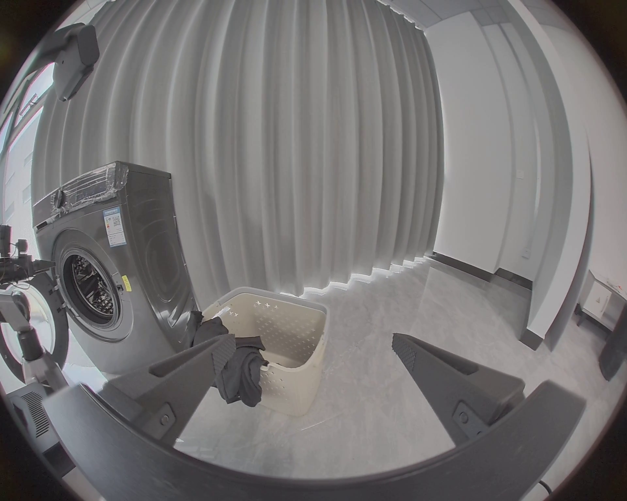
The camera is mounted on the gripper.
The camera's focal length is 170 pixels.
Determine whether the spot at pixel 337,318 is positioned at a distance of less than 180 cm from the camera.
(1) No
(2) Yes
2
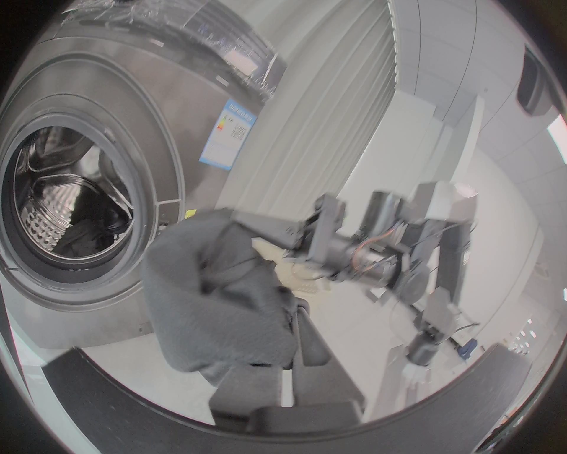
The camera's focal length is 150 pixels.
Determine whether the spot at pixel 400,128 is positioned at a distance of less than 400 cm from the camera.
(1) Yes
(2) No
1
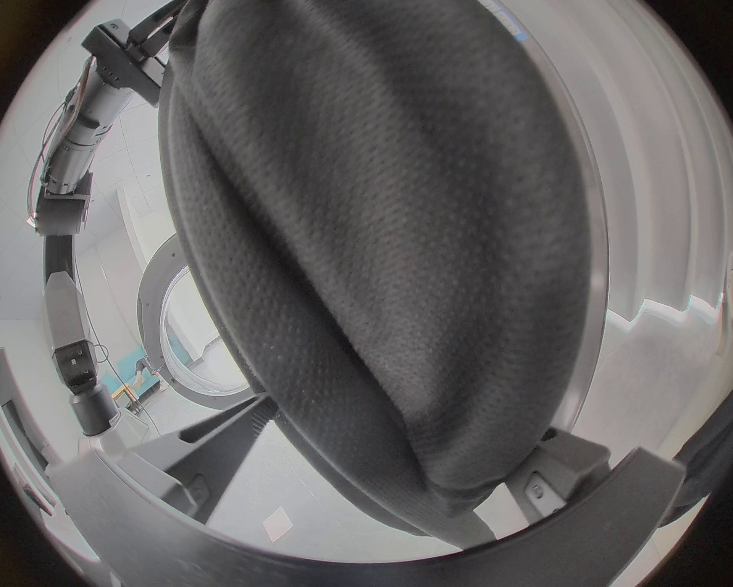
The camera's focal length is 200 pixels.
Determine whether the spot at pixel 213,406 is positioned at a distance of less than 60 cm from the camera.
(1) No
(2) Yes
2
